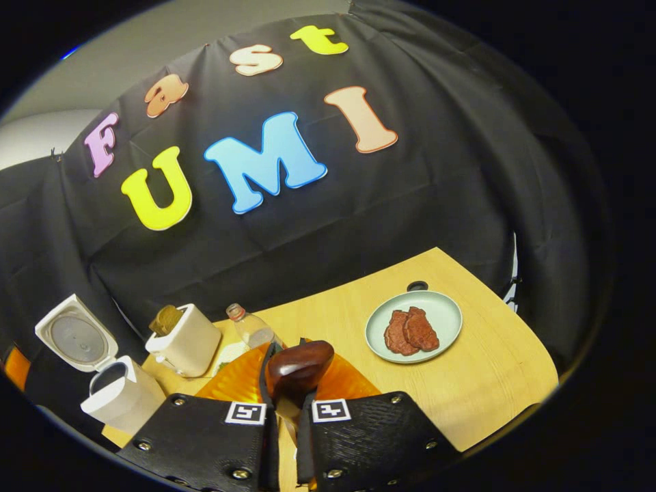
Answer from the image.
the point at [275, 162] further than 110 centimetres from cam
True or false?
false
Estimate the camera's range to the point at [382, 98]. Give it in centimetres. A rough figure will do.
Around 62 centimetres.
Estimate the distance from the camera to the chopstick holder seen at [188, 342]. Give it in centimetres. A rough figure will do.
Close to 47 centimetres.
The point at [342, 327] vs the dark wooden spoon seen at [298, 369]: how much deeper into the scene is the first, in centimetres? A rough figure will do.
Roughly 44 centimetres.
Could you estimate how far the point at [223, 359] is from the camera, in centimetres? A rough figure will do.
About 51 centimetres.
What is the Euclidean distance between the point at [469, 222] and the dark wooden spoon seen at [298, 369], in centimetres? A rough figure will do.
Approximately 93 centimetres.
